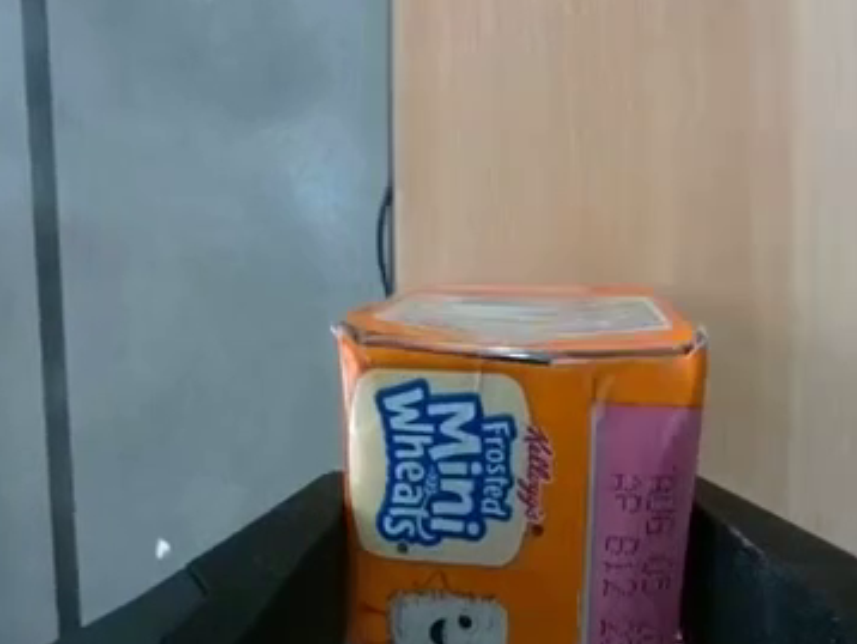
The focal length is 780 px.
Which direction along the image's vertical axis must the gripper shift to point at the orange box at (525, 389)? up
